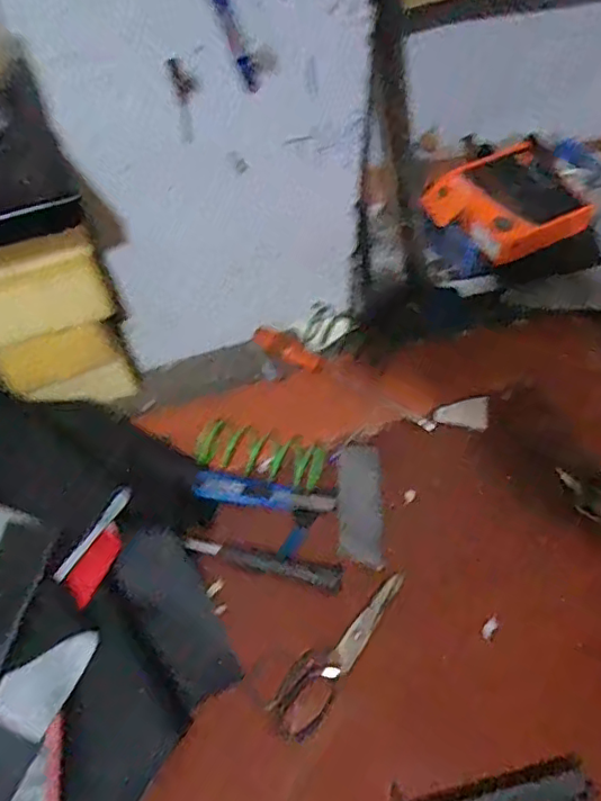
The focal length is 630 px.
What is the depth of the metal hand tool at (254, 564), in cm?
68.2
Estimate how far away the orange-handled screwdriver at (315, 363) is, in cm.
83.1
